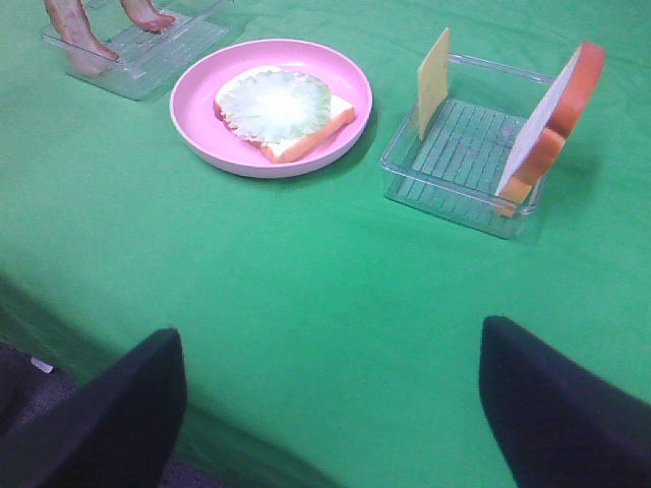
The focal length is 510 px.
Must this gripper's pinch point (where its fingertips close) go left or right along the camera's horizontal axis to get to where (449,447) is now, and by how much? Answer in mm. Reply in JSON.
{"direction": "right", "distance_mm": 80}

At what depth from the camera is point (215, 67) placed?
22.59 inches

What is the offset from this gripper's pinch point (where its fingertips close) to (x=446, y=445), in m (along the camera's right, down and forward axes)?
(0.078, 0.112, 0.211)

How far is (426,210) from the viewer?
1.505 ft

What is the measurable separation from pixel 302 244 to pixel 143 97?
27.3cm

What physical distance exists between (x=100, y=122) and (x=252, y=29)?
23.5 cm

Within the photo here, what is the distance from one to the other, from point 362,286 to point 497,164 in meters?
0.198

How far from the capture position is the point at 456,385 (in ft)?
1.172

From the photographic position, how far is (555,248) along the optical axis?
1.427 feet

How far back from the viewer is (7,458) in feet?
0.226

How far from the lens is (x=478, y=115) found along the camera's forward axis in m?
0.549

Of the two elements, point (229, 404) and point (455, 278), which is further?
point (455, 278)

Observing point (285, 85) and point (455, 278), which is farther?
point (285, 85)

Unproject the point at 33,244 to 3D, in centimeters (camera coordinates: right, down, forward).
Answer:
(-25.0, 1.7, 43.9)

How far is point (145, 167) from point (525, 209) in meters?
0.349

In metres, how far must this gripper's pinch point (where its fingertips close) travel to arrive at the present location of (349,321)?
0.273

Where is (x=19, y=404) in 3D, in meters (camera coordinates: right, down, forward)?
(-0.632, 0.371, 1.061)

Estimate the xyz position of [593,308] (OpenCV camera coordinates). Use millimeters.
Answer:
(208, 65, 398)

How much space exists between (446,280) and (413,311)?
42mm

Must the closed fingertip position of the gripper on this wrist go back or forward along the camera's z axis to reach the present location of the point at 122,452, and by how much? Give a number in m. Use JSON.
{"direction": "back", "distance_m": 0.034}

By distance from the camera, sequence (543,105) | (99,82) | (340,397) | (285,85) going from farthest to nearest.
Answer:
(99,82) → (285,85) → (543,105) → (340,397)

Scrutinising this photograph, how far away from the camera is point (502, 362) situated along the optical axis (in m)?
0.106

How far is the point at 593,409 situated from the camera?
7.8cm

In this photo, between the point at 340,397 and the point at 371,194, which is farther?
the point at 371,194

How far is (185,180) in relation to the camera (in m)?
0.484

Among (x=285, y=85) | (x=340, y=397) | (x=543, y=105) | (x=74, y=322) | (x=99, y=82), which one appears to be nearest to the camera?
(x=340, y=397)

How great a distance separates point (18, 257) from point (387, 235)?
31.2 centimetres
